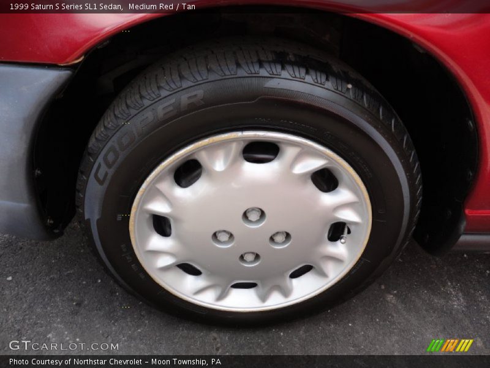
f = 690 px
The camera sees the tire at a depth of 104.1 centimeters.
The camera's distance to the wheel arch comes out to 117.7 centimeters.
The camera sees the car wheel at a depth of 110.0 centimeters.
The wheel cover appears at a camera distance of 115.4 centimeters.
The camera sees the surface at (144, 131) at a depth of 105.5 centimeters.
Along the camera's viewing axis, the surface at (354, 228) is 117.2 centimeters out.
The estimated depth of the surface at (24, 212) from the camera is 111.7 centimeters.
